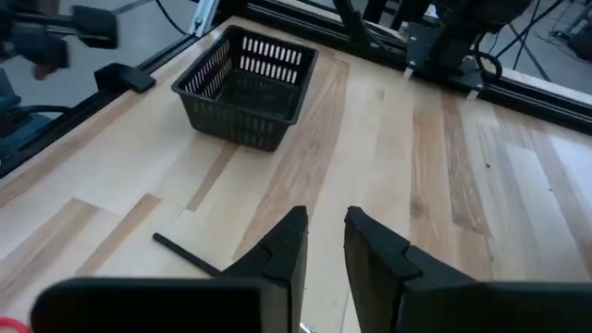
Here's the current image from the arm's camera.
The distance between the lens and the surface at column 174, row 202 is 24 centimeters.
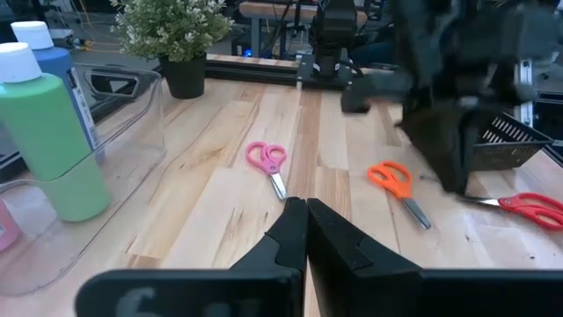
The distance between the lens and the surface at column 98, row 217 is 29 centimeters.
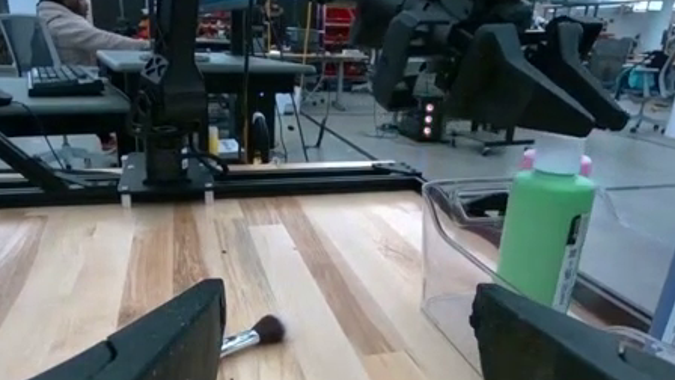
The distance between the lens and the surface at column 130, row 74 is 104 centimeters.
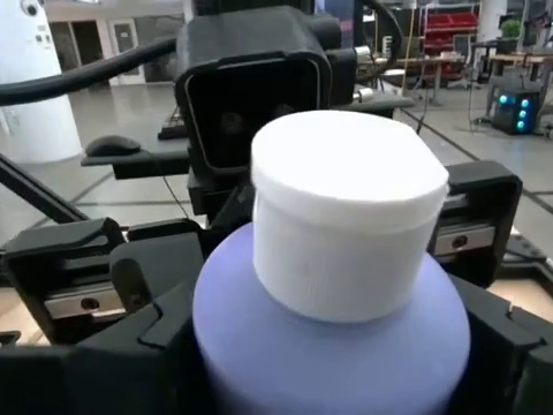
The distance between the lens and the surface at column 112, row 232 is 13 centimeters.
